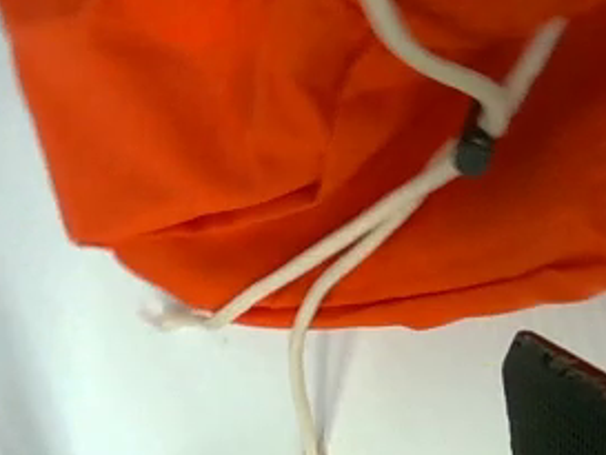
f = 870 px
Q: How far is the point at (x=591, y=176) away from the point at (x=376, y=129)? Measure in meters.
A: 0.062 m.
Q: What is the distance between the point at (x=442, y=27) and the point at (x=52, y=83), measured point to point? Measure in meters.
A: 0.174 m.
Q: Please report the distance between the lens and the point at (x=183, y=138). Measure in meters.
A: 0.286 m.
